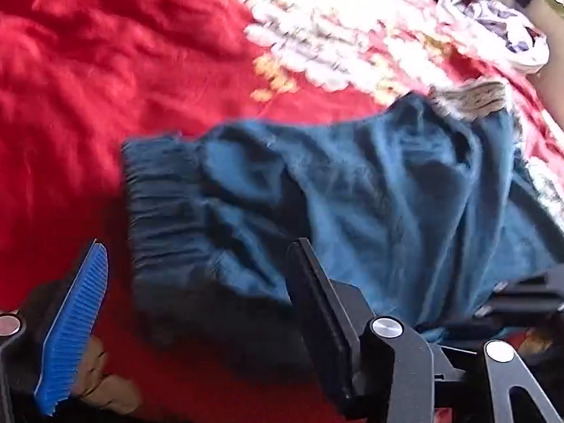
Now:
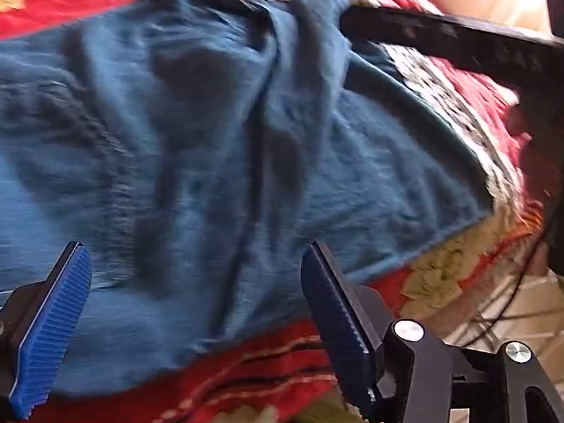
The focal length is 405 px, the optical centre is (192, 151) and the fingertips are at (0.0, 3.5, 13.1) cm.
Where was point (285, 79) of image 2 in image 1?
[478, 190]
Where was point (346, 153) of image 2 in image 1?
[506, 247]
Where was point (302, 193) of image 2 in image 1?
[483, 268]
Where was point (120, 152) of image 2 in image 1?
[398, 226]
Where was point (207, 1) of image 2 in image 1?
[430, 120]
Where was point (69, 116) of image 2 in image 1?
[372, 195]
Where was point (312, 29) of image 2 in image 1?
[492, 154]
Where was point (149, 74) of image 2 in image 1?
[405, 173]
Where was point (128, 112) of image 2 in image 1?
[400, 199]
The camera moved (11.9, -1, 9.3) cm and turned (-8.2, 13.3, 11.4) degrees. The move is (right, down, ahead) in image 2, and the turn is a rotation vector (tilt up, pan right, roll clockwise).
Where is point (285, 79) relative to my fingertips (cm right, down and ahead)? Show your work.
In image 1: (478, 190)
Lens distortion: too large to triangulate
Depth by eye ≈ 24.9 cm
Right of the camera ≈ 5.9 cm
Down from the camera ≈ -4.5 cm
From the fingertips = (right, down, depth) − fingertips = (5.9, -4.5, 24.9) − (0.0, 3.5, 13.1) = (5.9, -8.0, 11.8) cm
Between the fingers? no
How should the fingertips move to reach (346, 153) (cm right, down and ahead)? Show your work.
In image 1: (506, 247)
Lens distortion: too large to triangulate
Depth by eye ≈ 23.9 cm
Right of the camera ≈ 9.6 cm
Down from the camera ≈ 0.2 cm
From the fingertips = (right, down, depth) − fingertips = (9.6, 0.2, 23.9) − (0.0, 3.5, 13.1) = (9.6, -3.3, 10.8) cm
Between the fingers? no
